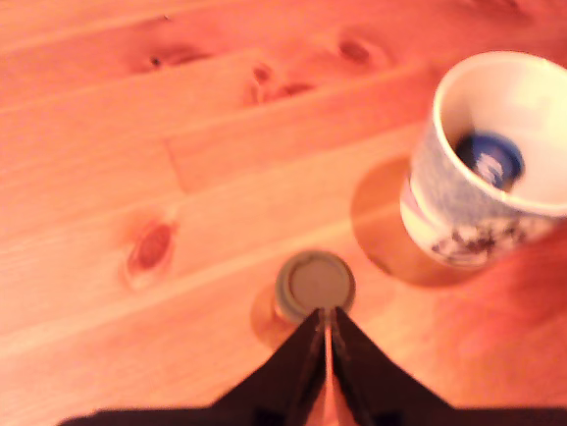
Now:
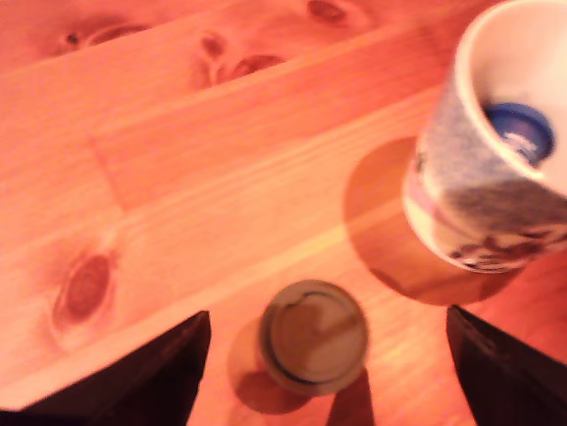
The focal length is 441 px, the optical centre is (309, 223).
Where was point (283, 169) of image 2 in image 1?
[306, 172]
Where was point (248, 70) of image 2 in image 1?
[287, 94]
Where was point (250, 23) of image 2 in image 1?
[292, 57]
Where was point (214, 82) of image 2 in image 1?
[260, 102]
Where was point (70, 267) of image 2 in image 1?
[142, 230]
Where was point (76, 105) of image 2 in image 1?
[154, 112]
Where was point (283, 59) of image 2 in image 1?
[315, 87]
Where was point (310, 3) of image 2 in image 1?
[341, 44]
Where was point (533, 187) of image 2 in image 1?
[477, 191]
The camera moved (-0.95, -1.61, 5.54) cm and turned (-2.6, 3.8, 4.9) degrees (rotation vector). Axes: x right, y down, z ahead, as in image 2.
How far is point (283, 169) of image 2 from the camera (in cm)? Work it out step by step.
Match in image 1: (306, 172)
Lens distortion: small
With the camera's turn undone = (306, 172) rotated by (2.6, -3.8, -4.9) degrees = (271, 153)
Parallax in y = 153 - 169 = -16 px
Pixels from centre = 153 - 223 = -70 px
Depth = (focal length · move down - pixels from centre · move ahead) / parallax = (441 · (-1.61) - (-70) · 5.54) / (-16) = (-710.01 - (-387.8)) / (-16) = -322.21 / (-16) = 20.1 cm
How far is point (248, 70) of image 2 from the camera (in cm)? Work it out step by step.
Match in image 1: (287, 94)
Lens distortion: small
With the camera's turn undone = (287, 94) rotated by (2.6, -3.8, -4.9) degrees = (245, 75)
Parallax in y = 75 - 70 = 5 px, too small to triangulate
Estimated depth ≈ 22.9 cm
